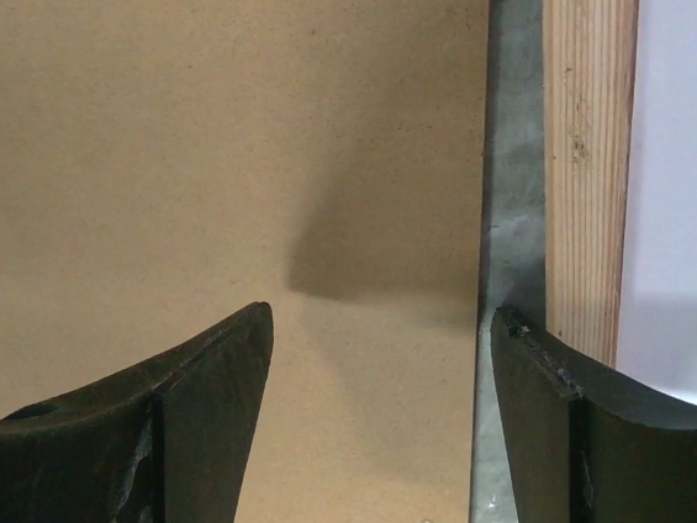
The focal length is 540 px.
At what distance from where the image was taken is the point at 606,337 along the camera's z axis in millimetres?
131

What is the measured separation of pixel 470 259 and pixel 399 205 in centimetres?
2.5

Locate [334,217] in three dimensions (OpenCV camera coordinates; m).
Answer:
(-0.004, -0.013, 0.155)

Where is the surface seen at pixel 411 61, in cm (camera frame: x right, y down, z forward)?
(1.6, -4.9, 13.0)

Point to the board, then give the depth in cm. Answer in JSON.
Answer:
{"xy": [178, 141], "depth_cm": 16.2}

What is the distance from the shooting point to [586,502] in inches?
2.80

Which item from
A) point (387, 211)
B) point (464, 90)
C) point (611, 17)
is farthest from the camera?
point (387, 211)

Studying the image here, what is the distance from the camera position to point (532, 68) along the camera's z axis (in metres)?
0.12

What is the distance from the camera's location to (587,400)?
7.6 centimetres

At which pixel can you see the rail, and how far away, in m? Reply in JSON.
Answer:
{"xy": [591, 141], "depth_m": 0.107}

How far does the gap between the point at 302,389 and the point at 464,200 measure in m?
0.09

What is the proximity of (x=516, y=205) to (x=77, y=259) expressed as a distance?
0.498 feet

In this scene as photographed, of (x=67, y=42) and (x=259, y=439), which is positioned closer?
(x=67, y=42)

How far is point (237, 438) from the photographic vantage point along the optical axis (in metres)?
0.12

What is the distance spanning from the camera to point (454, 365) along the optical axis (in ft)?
0.53

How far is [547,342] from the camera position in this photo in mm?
107

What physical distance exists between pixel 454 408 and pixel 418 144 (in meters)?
0.09

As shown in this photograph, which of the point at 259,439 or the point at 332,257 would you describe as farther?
the point at 259,439

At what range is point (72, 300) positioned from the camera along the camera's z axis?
0.21m
